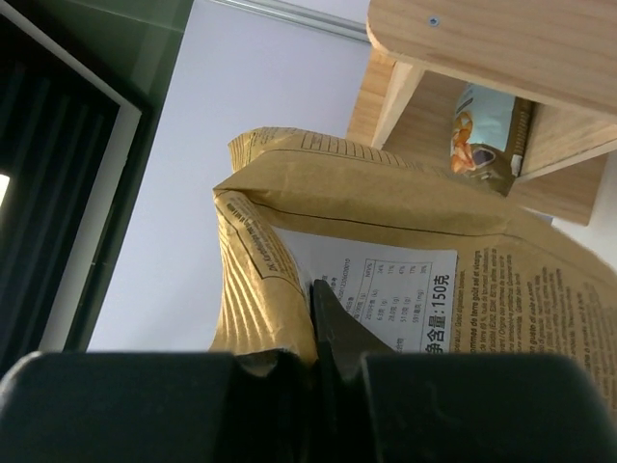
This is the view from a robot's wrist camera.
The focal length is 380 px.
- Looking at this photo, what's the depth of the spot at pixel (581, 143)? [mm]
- Approx. 417 millimetres
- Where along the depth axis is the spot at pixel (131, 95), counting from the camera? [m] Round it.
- Approx. 2.28 metres
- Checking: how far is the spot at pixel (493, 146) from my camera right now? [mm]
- Approx. 539 millimetres
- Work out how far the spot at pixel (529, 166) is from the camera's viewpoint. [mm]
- Approx. 521 millimetres
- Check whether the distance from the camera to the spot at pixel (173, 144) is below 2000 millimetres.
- Yes
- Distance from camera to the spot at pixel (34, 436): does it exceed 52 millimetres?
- No
